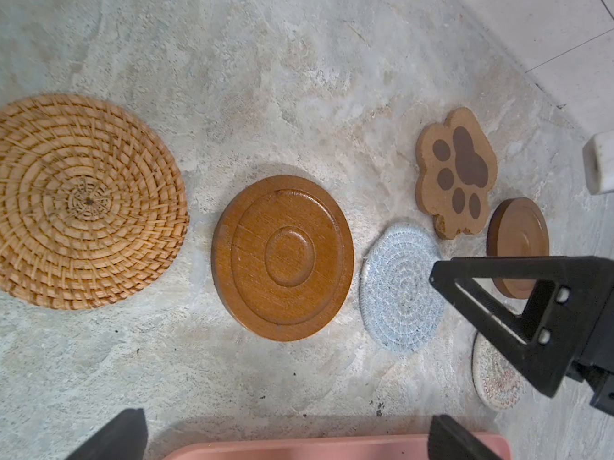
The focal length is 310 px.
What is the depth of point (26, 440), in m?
0.158
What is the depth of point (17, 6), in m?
0.159
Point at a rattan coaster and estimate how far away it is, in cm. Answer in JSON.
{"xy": [69, 217], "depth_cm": 16.4}
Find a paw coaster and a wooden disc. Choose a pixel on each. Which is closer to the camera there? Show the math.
Paw coaster: at (457, 162), depth ≈ 31.4 cm
Wooden disc: at (283, 254), depth ≈ 22.0 cm
Comparison: 22.0 < 31.4
Closer to the camera: wooden disc
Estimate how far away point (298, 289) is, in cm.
22.5
